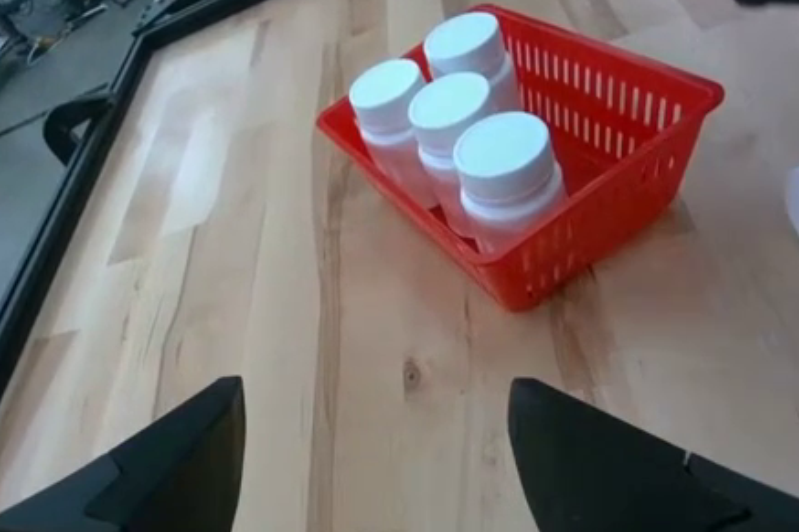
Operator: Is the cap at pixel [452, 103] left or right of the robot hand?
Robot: right
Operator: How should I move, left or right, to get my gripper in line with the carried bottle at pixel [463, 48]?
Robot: right
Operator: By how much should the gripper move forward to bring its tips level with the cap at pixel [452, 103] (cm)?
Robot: approx. 16.4 cm
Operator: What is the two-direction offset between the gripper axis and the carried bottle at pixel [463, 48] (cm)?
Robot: 5.2 cm to the right and 7.1 cm up
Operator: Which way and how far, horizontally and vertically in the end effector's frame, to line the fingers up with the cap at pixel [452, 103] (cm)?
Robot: 4.2 cm to the right and 4.8 cm up
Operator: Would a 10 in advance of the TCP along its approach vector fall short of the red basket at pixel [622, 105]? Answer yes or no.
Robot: no
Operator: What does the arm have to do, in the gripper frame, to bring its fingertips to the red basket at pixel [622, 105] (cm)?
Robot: 11.9 cm to the right, 4.8 cm up and 17.4 cm forward
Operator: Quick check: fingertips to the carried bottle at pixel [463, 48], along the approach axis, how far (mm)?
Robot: approx. 195 mm
